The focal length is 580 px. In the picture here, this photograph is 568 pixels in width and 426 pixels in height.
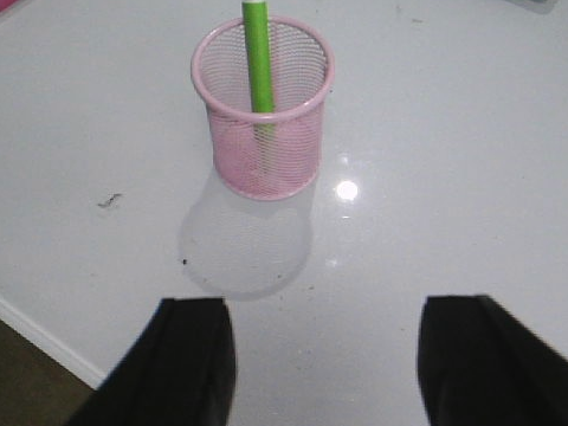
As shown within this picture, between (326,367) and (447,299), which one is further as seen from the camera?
(326,367)

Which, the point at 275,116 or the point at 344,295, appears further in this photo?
the point at 344,295

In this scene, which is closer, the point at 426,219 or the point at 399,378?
the point at 399,378

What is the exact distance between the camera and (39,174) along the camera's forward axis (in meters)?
0.440

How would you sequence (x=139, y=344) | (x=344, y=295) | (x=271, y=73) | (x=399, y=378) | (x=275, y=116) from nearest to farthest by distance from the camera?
(x=139, y=344)
(x=275, y=116)
(x=399, y=378)
(x=344, y=295)
(x=271, y=73)

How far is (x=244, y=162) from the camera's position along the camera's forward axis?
389mm

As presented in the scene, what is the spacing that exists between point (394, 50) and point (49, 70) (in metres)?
0.294

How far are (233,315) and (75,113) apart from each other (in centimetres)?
21.5

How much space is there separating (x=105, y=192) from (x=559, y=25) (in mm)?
421

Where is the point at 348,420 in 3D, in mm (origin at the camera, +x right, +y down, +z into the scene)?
(38, 122, 350)

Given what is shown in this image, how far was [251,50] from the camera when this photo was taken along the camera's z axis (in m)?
0.372

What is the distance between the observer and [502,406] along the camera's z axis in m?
0.085

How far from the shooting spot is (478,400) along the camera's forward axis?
87mm

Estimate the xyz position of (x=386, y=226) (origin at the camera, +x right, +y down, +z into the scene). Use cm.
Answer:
(7.3, 1.0, 41.5)

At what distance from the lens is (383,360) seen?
367 mm

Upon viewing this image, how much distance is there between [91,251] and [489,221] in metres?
0.280

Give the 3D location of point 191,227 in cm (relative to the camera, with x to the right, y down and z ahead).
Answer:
(-6.5, 1.0, 41.6)

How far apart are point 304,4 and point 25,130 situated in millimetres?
265

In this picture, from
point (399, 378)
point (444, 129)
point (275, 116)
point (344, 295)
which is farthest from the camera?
point (444, 129)

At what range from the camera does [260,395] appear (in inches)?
14.07

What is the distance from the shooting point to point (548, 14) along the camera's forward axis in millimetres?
526

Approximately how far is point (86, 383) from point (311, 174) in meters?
0.200

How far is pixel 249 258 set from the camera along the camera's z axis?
40.3 centimetres
